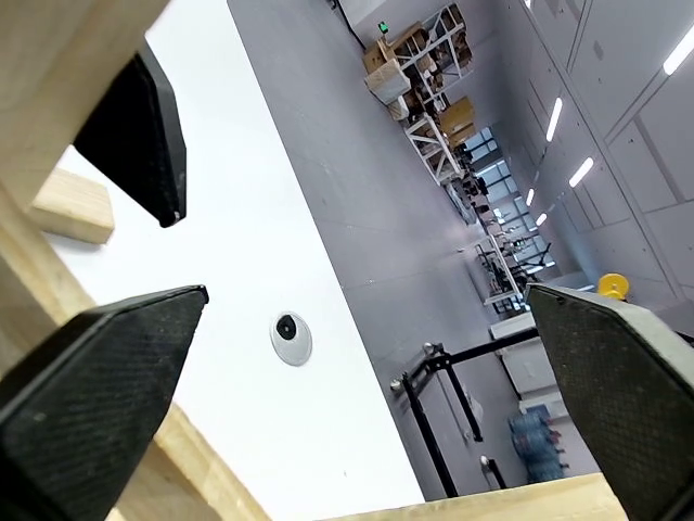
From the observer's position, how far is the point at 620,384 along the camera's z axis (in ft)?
0.205

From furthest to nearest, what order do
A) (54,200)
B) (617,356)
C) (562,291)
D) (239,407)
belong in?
(239,407) > (54,200) > (562,291) > (617,356)

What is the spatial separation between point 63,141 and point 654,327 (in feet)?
0.520

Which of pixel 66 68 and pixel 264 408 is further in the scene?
pixel 264 408

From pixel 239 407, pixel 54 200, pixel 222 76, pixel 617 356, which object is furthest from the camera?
pixel 222 76

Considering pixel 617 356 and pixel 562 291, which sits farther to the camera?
pixel 562 291

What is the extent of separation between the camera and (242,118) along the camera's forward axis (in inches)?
16.35

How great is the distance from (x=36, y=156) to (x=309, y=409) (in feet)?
0.884

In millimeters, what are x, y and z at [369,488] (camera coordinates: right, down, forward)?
(10, 213, 331)

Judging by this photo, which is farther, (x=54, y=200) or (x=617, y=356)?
(x=54, y=200)

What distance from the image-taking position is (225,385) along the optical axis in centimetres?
24.6

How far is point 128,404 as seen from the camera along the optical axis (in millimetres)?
64

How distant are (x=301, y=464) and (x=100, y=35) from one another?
292 millimetres

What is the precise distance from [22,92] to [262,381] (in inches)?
9.37

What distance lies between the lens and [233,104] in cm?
41.2

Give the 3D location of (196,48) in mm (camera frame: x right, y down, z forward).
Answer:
(-195, -272, 393)

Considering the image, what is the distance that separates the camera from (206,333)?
0.822ft

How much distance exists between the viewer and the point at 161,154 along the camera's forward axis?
102 mm

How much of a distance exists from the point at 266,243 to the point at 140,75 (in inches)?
10.44

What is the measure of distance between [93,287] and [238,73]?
380mm

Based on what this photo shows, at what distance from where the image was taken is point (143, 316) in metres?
0.069

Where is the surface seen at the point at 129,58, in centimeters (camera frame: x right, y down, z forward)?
(-6.3, -6.0, 9.0)

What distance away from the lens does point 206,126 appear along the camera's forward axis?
13.80 inches
